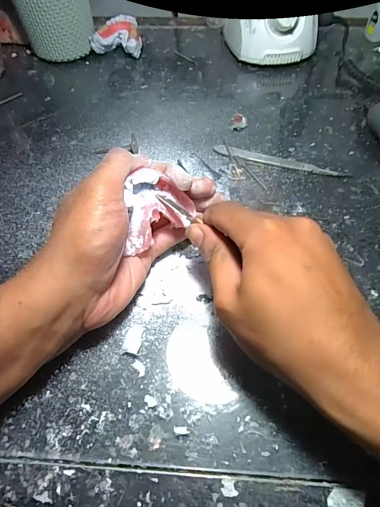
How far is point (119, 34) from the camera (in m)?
0.443
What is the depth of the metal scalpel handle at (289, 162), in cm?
33.5
